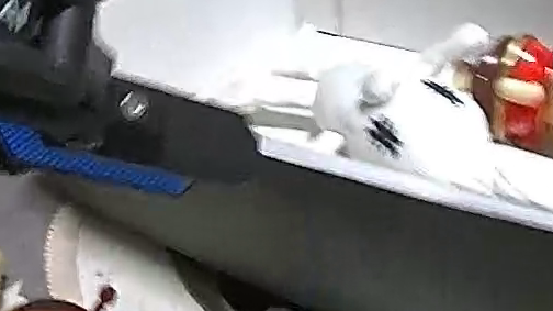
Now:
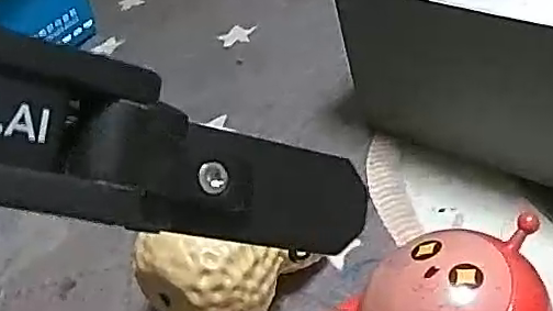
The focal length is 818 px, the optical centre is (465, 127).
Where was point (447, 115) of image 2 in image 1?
[107, 190]
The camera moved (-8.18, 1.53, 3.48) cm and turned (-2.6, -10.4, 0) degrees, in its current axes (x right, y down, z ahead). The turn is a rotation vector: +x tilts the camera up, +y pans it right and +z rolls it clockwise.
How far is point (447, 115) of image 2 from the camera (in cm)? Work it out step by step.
In image 1: (107, 190)
Lens distortion: too large to triangulate
Depth by eye: about 30.2 cm
